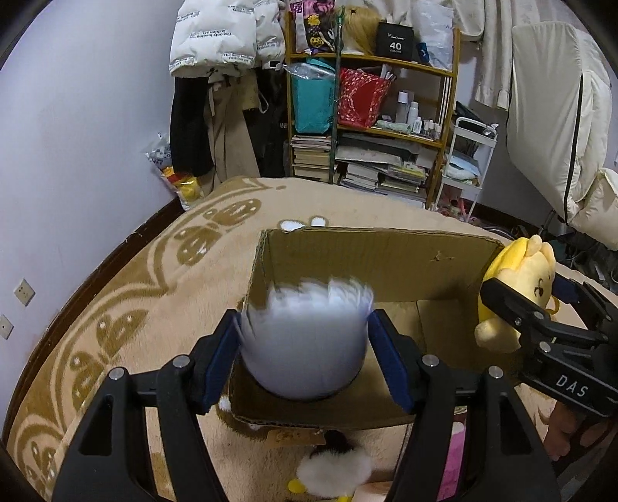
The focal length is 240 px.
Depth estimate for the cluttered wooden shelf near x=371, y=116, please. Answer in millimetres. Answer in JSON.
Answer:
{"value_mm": 846}
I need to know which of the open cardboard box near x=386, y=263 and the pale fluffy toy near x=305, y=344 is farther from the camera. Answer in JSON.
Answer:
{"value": "open cardboard box"}
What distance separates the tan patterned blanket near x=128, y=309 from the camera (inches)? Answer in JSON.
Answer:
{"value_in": 10.6}
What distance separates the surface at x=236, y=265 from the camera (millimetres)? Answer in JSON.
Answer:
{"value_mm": 313}
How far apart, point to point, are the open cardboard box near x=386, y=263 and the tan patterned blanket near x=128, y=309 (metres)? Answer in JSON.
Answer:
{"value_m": 0.349}
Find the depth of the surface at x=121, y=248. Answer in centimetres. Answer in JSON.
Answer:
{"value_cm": 89.8}
